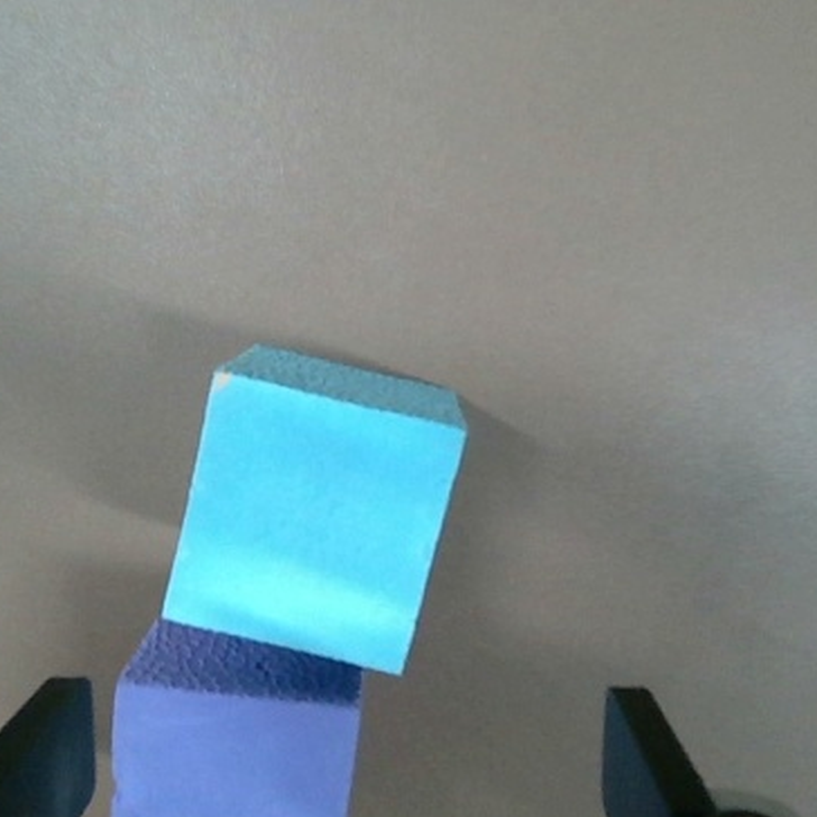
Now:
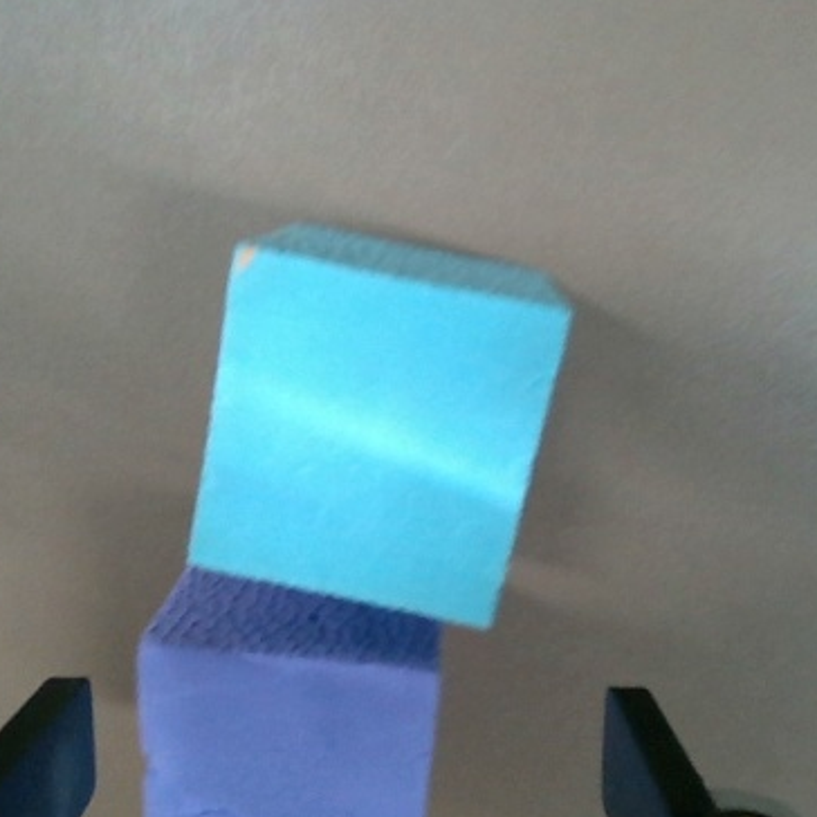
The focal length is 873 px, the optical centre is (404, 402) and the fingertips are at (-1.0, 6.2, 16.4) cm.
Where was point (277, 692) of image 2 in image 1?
[228, 726]
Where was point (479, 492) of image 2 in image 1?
[394, 566]
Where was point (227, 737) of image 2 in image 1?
[184, 763]
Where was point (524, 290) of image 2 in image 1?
[433, 411]
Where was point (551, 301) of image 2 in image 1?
[453, 421]
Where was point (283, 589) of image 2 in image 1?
[237, 640]
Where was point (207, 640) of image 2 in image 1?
[173, 682]
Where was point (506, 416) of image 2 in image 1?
[416, 507]
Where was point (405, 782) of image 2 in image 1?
[330, 801]
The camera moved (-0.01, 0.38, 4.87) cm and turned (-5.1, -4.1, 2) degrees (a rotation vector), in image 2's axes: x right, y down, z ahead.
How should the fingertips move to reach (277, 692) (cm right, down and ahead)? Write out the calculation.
Same point in image 1: (228, 726)
Lens distortion: small
Corrected for the turn = (228, 726) rotated by (5.1, 4.1, -2) degrees = (306, 642)
Parallax in y = 642 − 692 = -50 px
Pixels from centre = 642 − 402 = 240 px
Depth = (focal length × move down − pixels from centre × move ahead) / parallax = (873 × 0.38 − 240 × 4.87) / (-50) = (331.74 − 1168.8) / (-50) = -837.06 / (-50) = 16.7 cm
Right of the camera = (x − centre x) × depth / focal length = (277 − 404) × 16.7 / 873 = -2.4 cm
Down from the camera = (y − centre y) × depth / focal length = (692 − 402) × 16.7 / 873 = 5.5 cm
Offset = (right, down, depth) − fingertips = (-2.4, 5.5, 16.7) − (-1.0, 6.2, 16.4) = (-1.4, -0.7, 0.3) cm
Between the fingers? yes
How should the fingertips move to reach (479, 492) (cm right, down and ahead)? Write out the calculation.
Same point in image 1: (394, 566)
Lens distortion: small
Corrected for the turn = (394, 566) rotated by (5.1, 4.1, -2) degrees = (461, 486)
Parallax in x = 461 − 479 = -18 px
Pixels from centre = 461 − 404 = 57 px
Depth = (focal length × move right − pixels from centre × move ahead) / parallax = (873 × (-0.01) − 57 × 4.87) / (-18) = (-8.73 − 277.59) / (-18) = -286.32 / (-18) = 15.9 cm
Right of the camera = (x − centre x) × depth / focal length = (479 − 404) × 15.9 / 873 = 1.4 cm
Down from the camera = (y − centre y) × depth / focal length = (492 − 402) × 15.9 / 873 = 1.6 cm
Offset = (right, down, depth) − fingertips = (1.4, 1.6, 15.9) − (-1.0, 6.2, 16.4) = (2.4, -4.6, -0.5) cm
Between the fingers? no
